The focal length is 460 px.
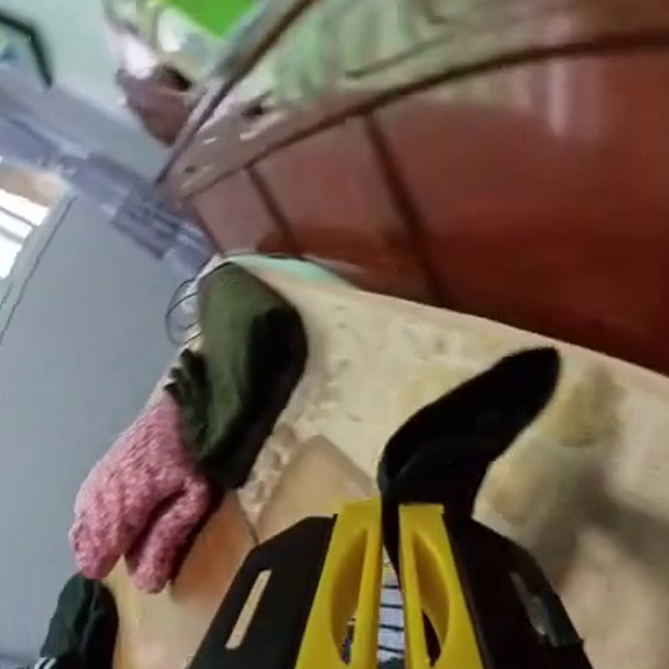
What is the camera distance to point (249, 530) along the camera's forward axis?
1.998 ft

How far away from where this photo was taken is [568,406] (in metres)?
0.301

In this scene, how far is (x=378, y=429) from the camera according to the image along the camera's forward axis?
0.489 meters

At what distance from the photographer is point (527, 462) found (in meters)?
0.312

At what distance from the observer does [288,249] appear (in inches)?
33.31

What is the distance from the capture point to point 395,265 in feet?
1.812

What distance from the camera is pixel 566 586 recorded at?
9.66 inches
